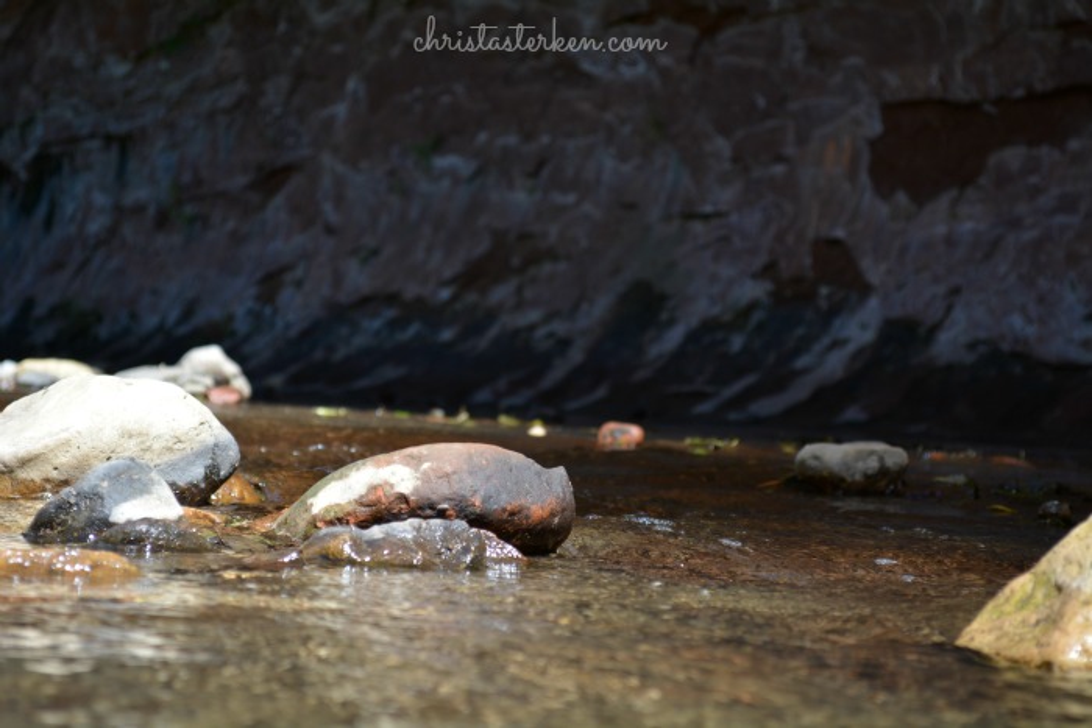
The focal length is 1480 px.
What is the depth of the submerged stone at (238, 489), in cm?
666.0
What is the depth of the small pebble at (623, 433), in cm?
1099.2
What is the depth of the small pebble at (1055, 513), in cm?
726.6
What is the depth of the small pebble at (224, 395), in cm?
1466.4
